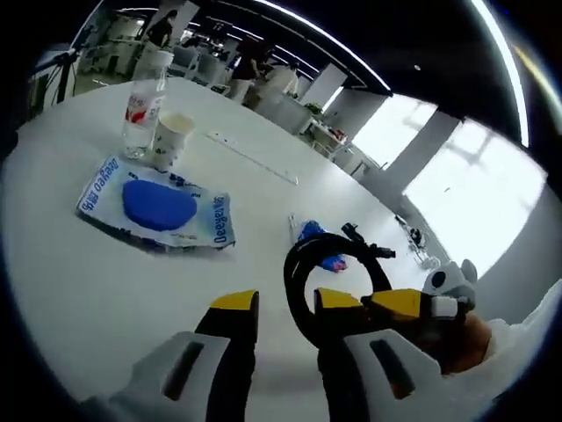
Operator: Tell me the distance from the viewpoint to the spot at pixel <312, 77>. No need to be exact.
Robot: 485 cm
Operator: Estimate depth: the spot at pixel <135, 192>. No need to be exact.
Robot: 18 cm
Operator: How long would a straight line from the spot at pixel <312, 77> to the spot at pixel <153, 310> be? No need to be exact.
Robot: 647 cm
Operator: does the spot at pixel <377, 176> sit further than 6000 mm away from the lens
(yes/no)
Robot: No
